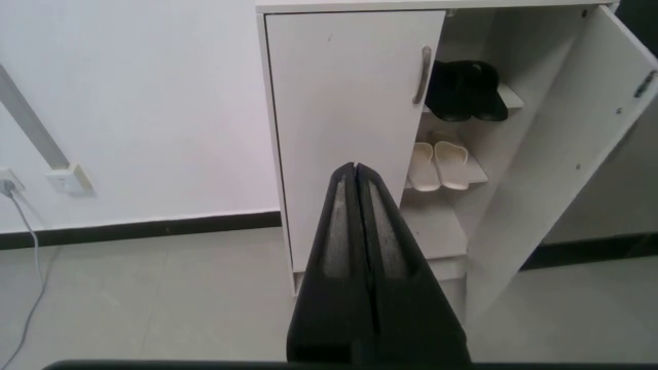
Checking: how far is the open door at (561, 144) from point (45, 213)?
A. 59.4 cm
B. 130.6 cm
B
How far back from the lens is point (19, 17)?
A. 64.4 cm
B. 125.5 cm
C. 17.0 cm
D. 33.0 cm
A
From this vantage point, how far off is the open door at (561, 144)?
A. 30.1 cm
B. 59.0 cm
B
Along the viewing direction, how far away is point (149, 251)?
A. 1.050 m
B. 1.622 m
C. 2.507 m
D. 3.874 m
A
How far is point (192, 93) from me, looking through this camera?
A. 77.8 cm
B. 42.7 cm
A
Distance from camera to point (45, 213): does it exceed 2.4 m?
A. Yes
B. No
B
